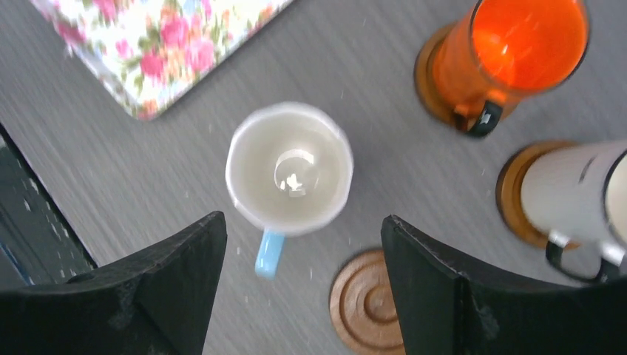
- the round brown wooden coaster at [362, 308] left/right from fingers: right 5.6 centimeters
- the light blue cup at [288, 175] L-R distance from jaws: left 1.1 centimeters
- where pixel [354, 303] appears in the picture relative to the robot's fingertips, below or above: below
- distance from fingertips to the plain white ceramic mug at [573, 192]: 23.0 centimeters
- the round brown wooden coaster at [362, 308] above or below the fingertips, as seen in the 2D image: below
